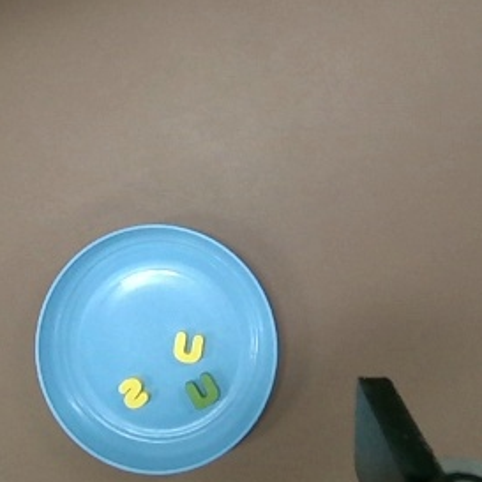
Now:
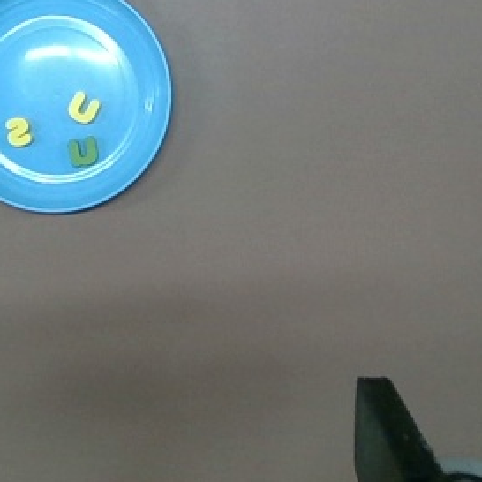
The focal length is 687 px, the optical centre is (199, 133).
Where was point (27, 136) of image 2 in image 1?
[143, 395]
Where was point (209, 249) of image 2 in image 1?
hidden
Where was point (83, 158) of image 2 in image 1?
[205, 397]
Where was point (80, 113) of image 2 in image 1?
[186, 353]
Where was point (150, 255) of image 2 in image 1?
[307, 475]
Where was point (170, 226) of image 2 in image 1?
[317, 438]
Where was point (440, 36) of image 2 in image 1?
out of view
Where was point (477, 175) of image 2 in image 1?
out of view
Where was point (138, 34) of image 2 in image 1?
[216, 255]
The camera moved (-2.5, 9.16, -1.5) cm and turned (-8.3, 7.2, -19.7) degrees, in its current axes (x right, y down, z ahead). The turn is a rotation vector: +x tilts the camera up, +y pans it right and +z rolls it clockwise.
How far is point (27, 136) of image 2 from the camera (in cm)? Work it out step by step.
Same point in image 1: (143, 395)
Lens distortion: small
Without the rotation = (143, 395) rotated by (8.3, -7.2, 19.7) degrees = (-7, 245)
Disparity in y = 245 - 136 = 109 px
Pixels from centre = 245 - 133 = 112 px
Depth = (focal length × move down - pixels from centre × move ahead) / disparity = (687 × 9.16 - 112 × (-1.5)) / 109 = (6292.92 - (-168)) / 109 = 6460.92 / 109 = 59.3 cm
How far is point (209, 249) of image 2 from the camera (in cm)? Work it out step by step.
Same point in image 1: hidden, so can't triangulate
Depth ≈ 61.1 cm
